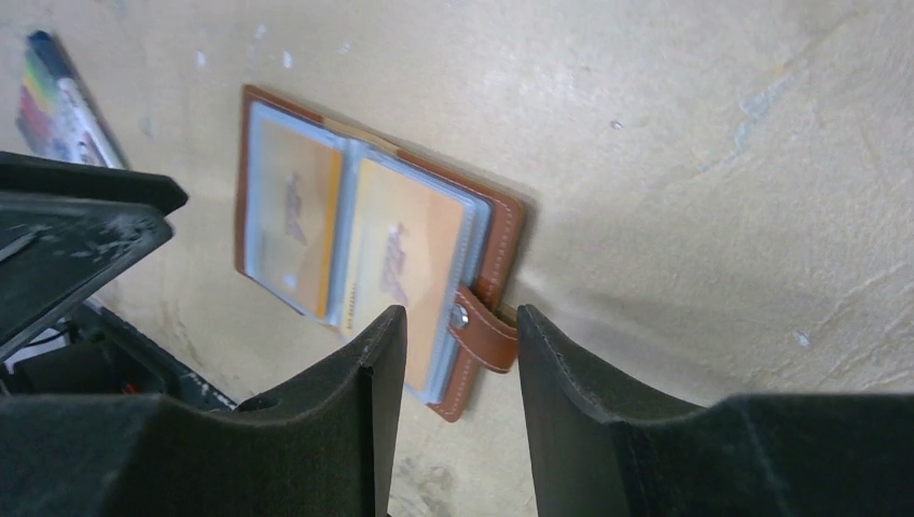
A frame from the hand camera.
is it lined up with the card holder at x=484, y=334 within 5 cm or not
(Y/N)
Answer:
Y.
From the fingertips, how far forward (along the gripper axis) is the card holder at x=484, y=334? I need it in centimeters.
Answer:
About 0.6 cm.
